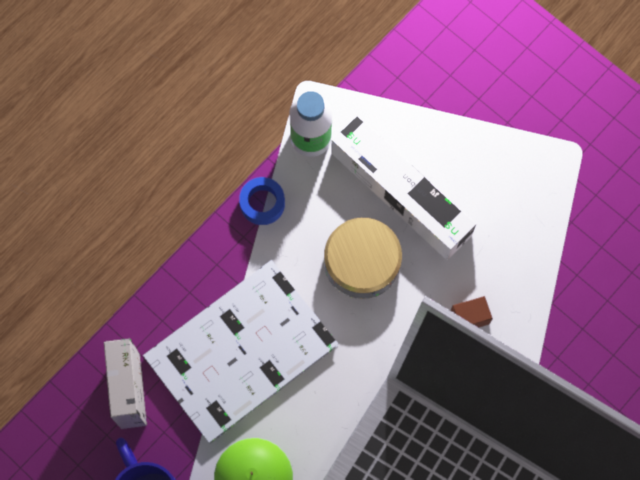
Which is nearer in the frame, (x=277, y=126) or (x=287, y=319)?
(x=287, y=319)

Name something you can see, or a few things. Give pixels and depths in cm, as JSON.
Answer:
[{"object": "box", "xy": [125, 384], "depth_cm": 140.9}, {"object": "book", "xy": [240, 351], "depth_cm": 148.9}]

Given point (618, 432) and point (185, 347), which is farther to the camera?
point (185, 347)

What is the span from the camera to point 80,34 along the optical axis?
2.56 m

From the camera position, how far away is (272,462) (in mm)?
1398

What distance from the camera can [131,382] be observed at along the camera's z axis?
140.9 cm

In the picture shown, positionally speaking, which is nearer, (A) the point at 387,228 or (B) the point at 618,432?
(B) the point at 618,432

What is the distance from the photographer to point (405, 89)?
159.0 cm

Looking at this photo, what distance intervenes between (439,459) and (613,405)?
20.0 cm

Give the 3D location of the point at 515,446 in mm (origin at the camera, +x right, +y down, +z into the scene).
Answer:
(204, 216, 1441)

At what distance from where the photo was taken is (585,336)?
150.8cm

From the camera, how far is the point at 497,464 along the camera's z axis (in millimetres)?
1454

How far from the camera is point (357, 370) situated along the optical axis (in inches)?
58.89

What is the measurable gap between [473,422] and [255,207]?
0.34m

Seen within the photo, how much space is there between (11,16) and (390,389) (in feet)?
4.58

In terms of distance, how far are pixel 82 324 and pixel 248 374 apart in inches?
38.63

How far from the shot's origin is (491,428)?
144.0 cm

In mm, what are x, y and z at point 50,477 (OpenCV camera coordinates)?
(-286, 252, 1462)
